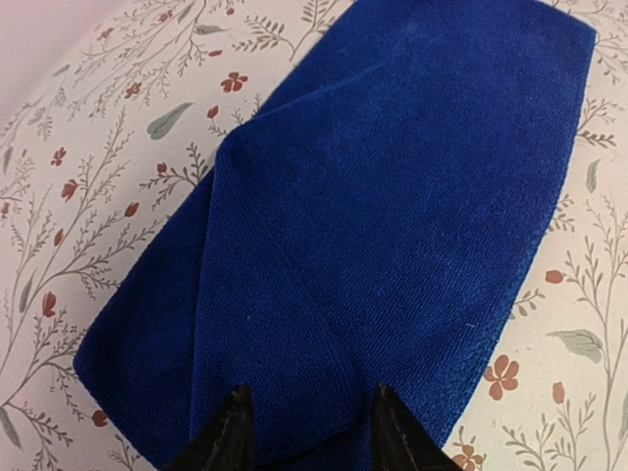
**Turn this picture through a half turn: is the floral table cover seen at (x=108, y=146) then on the right or left of it?
(a) left
(b) right**
(b) right

**To tow the floral table cover seen at (x=108, y=146) toward the nearer side edge of the picture, do you pull it left?
(a) no
(b) yes**
(b) yes

